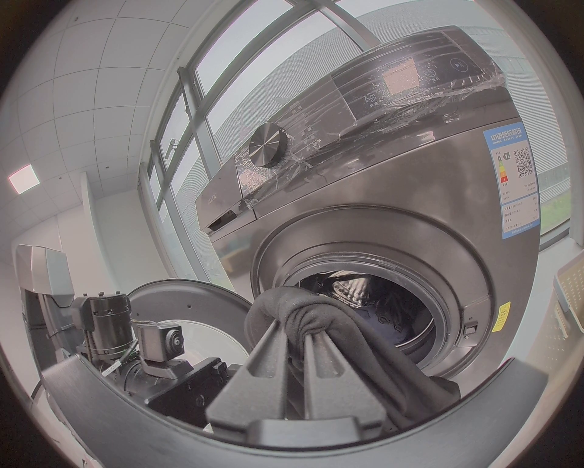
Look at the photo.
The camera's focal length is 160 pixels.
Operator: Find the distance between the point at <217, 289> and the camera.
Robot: 0.306 m
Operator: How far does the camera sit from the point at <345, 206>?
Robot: 0.174 m
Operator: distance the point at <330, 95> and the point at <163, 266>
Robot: 3.943 m
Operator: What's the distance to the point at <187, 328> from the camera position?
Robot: 0.263 m
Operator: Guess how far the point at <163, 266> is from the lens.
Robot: 2.768 m
